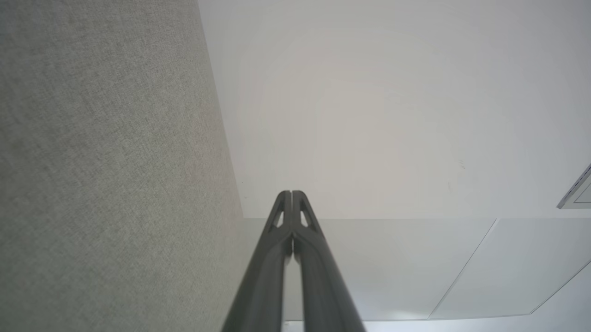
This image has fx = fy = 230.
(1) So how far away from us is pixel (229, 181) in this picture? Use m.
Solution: Its depth is about 0.417 m.
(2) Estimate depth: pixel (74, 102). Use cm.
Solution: It's 12.8 cm away.
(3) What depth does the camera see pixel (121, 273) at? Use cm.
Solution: Estimated at 16.0 cm.
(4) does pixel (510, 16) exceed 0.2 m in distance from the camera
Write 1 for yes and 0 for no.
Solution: 1
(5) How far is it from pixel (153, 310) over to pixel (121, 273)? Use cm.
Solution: Around 6.0 cm.
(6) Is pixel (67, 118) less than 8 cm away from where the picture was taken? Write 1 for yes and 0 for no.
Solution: 0
